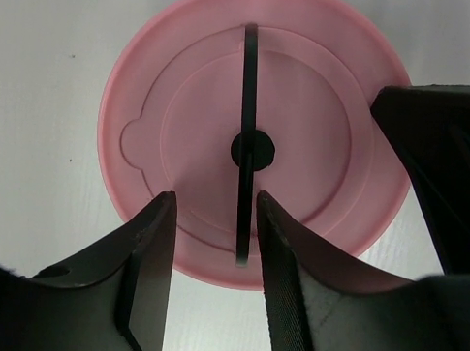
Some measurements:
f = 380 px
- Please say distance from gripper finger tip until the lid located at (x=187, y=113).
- 3.6 centimetres
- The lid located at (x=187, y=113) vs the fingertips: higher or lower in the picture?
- higher
